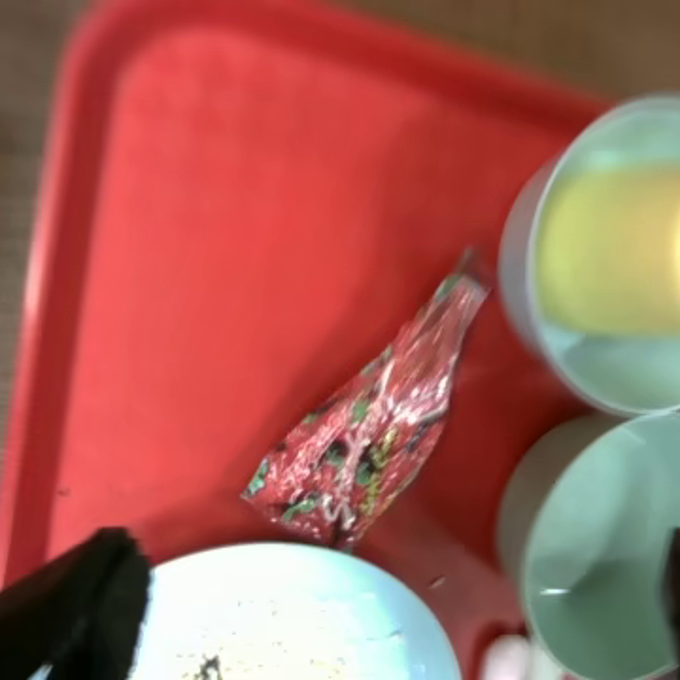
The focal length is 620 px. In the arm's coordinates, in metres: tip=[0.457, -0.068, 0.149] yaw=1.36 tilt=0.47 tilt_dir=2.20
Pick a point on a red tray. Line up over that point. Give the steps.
Red tray: pixel (293, 150)
Where the gripper would land: (273, 383)
Offset right in the image ≈ 0.008 m
Offset up in the image ≈ 0.091 m
Image right, in the arm's axes = (cos(yaw), sin(yaw)) = (cos(1.36), sin(1.36)) = (0.209, 0.978)
Image up, in the arm's axes = (-sin(yaw), cos(yaw)) = (-0.978, 0.209)
Move = offset right · image right + offset up · image up = 0.008 · (0.209, 0.978) + 0.091 · (-0.978, 0.209) = (-0.087, 0.027) m
Goal = tip + move = (0.457, -0.068) + (-0.087, 0.027) = (0.370, -0.041) m
Length of the move = √((-0.087)² + 0.027²) = 0.091 m
Lined up before the move (within 0.02 m)? 0.091 ≥ 0.02, so no
